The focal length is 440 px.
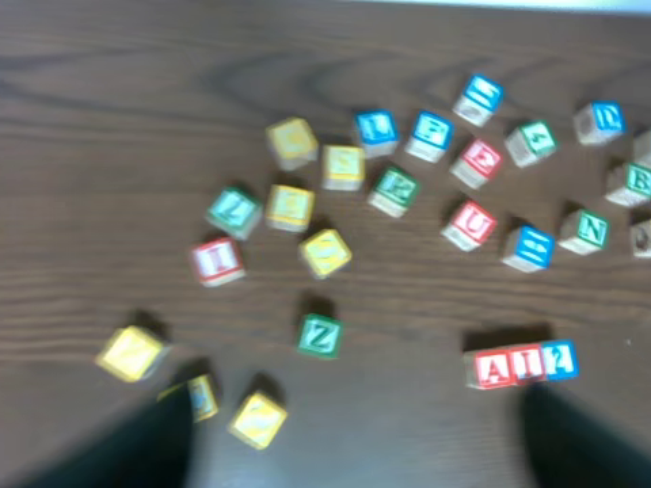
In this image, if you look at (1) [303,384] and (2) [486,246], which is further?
(2) [486,246]

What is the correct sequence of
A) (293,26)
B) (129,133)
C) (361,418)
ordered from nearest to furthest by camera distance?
(361,418), (129,133), (293,26)

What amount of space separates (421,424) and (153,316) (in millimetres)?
242

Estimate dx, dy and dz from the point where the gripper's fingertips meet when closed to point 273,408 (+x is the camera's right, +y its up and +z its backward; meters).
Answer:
(-0.045, -0.091, -0.242)

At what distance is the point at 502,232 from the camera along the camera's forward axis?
414 millimetres

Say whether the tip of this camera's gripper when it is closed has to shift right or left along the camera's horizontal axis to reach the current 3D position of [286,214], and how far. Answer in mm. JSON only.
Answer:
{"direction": "left", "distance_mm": 37}

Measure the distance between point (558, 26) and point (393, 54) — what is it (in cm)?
19.8

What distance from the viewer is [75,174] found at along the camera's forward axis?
393mm

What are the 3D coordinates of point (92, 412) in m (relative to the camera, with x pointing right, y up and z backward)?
(-0.180, -0.131, -0.353)

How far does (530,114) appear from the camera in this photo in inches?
17.51

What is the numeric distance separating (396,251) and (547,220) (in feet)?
0.518

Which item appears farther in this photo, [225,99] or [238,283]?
[225,99]

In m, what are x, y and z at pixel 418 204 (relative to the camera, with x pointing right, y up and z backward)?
(0.088, 0.038, -0.413)

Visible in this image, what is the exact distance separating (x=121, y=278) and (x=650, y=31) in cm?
62.1

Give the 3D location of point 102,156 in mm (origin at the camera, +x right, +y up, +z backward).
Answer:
(-195, 77, -398)

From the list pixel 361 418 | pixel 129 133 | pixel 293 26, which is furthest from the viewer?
pixel 293 26

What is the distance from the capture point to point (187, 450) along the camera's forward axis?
0.281ft

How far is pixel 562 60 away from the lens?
1.518 feet

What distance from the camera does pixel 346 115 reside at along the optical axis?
426 millimetres

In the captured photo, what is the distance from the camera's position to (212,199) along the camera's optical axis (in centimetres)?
39.8

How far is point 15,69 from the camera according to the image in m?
0.409

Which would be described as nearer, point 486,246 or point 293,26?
point 486,246

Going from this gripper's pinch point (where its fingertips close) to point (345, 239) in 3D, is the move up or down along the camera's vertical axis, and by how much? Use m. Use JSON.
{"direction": "up", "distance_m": 0.038}

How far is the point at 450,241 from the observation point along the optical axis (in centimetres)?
40.7

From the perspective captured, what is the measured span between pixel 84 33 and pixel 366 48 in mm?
267

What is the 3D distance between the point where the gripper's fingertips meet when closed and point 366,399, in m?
0.294

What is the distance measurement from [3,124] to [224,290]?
24.1 cm
